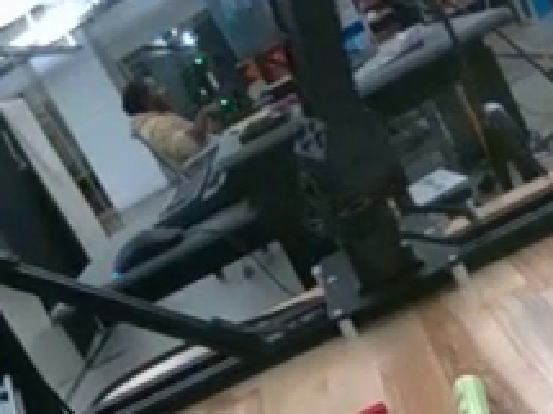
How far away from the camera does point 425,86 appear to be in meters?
1.19

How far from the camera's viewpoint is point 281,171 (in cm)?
117.7

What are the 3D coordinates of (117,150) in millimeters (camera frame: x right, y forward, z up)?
(-849, 4434, 295)

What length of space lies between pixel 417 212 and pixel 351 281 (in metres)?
0.09

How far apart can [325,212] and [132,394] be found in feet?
0.89

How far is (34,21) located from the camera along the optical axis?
4.30m

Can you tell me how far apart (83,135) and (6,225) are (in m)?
0.72

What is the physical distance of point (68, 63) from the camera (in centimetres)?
436.6

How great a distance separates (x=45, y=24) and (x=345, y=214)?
12.748ft

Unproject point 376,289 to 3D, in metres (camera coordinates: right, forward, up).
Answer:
(0.086, 0.750, -0.074)

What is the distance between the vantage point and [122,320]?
75.8 cm

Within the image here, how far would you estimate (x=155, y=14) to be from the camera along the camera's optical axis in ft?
14.25

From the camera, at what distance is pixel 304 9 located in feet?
2.18

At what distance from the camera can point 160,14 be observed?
14.265 ft

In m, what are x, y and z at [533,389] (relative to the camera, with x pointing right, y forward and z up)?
(0.153, 0.511, -0.110)

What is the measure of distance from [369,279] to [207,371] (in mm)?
173

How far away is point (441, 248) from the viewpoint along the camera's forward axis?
2.459 feet

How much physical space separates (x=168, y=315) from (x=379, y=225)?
0.20 meters
